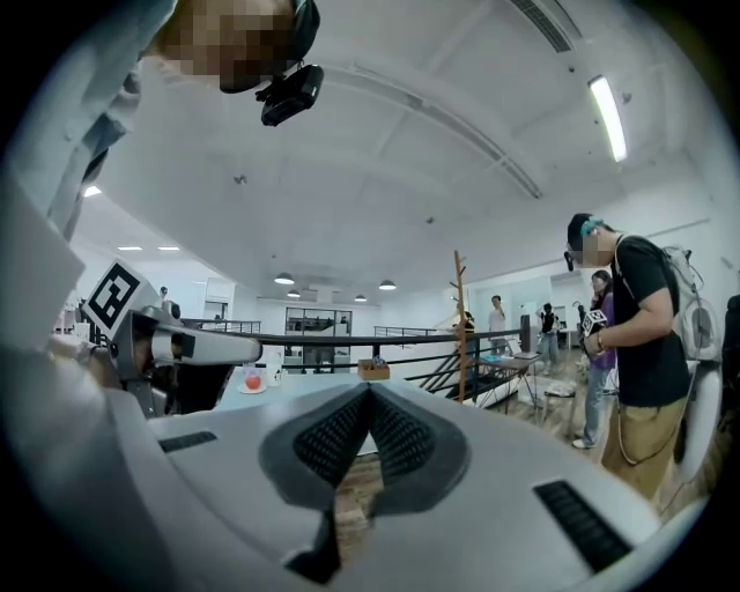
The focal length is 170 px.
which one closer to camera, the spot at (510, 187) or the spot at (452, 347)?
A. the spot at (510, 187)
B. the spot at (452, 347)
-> A
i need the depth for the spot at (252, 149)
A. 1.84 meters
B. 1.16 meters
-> A
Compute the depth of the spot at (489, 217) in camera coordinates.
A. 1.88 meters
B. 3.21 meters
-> B
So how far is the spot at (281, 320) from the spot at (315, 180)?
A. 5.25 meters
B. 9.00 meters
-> A
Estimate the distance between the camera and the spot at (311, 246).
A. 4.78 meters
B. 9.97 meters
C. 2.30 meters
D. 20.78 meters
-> A
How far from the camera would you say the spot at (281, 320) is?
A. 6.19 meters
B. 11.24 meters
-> A
